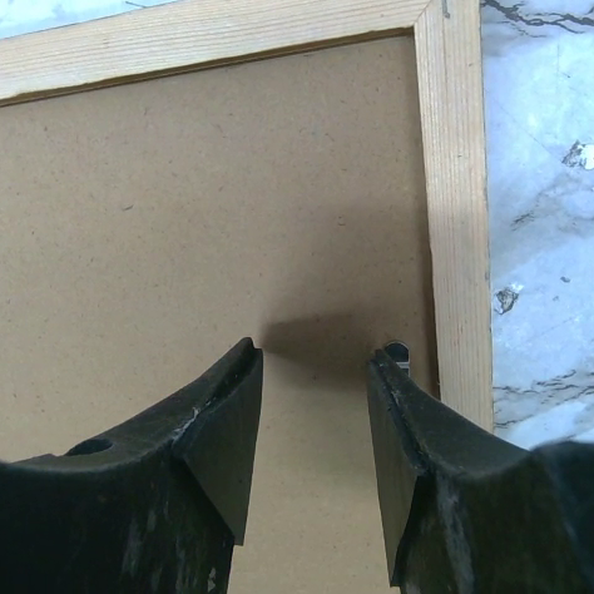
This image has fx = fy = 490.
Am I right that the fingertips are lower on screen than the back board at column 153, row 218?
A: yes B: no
A: yes
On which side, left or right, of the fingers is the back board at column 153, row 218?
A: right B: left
B: left
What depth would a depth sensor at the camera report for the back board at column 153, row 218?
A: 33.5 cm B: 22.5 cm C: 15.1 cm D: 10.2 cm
C: 15.1 cm
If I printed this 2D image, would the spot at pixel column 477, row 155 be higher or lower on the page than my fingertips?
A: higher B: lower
A: higher
